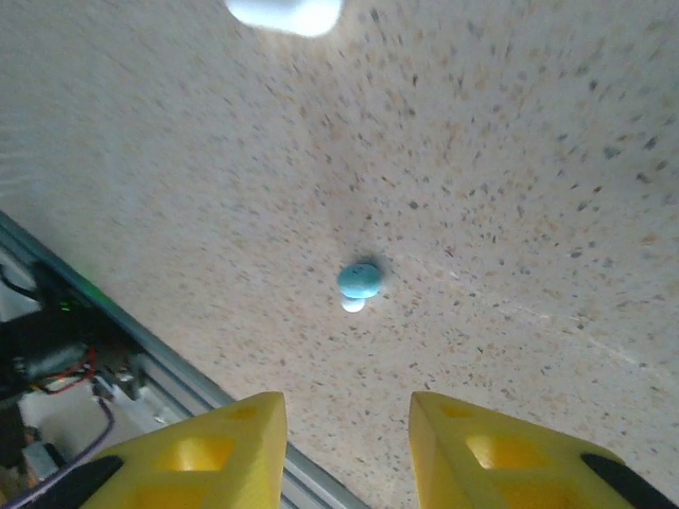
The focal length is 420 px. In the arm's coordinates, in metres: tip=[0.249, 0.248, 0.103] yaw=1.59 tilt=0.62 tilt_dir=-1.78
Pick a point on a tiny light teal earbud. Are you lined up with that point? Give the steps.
Tiny light teal earbud: pixel (359, 281)
Going straight down, the gripper lands at: (480, 282)
Gap right in the picture ≈ -0.050 m
Gap up in the picture ≈ -0.007 m
Picture right, in the arm's axes = (cos(yaw), sin(yaw)) = (cos(1.59), sin(1.59)) = (-0.019, 1.000)
Picture up, in the arm's axes = (-sin(yaw), cos(yaw)) = (-1.000, -0.019)
Move = gap right × picture right + gap up × picture up = -0.050 × (-0.019, 1.000) + (-0.007) × (-1.000, -0.019) = (0.008, -0.050) m
Goal = tip + move = (0.249, 0.248) + (0.008, -0.050) = (0.257, 0.198) m
Length of the move = √(0.008² + (-0.050)²) = 0.051 m
Lined up (within 0.02 m)? 0.051 ≥ 0.02, so no
